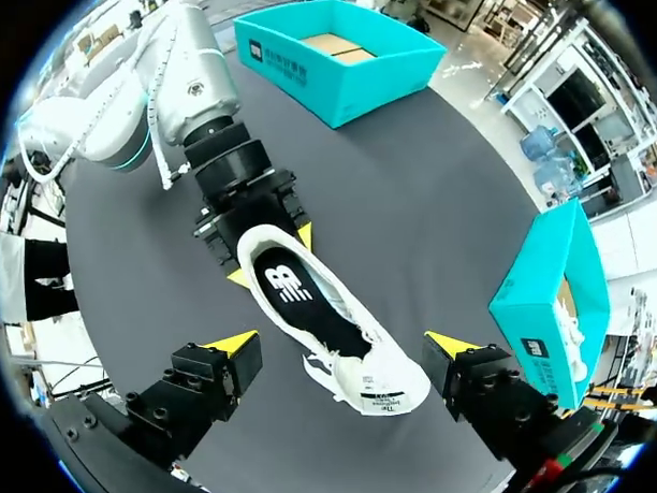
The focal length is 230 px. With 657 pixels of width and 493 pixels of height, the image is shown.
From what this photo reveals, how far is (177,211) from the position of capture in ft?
1.009

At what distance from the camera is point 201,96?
0.514ft

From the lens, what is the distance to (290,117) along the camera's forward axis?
362 millimetres

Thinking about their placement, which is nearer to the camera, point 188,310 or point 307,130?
point 188,310

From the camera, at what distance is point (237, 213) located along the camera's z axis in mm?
240

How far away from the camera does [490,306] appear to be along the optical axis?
0.307 m

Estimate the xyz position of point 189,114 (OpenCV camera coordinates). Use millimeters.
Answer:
(-134, -125, 157)

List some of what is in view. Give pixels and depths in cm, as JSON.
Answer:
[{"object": "shoe", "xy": [326, 334], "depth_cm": 25.7}, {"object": "dark insole", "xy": [294, 290], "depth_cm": 26.2}]

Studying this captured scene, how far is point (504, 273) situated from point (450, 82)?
228.0cm

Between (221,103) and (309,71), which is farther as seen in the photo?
(309,71)

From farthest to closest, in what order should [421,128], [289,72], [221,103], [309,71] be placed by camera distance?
[421,128] → [289,72] → [309,71] → [221,103]

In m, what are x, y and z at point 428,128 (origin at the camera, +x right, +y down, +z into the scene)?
(0.202, -0.246, 0.386)

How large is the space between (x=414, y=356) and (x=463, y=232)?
0.220 m

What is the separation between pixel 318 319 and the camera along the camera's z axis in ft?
0.850

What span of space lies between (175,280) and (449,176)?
19.51 inches

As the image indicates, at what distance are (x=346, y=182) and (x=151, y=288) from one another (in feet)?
1.173

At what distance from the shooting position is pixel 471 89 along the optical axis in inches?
63.11

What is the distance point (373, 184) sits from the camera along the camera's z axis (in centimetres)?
34.1
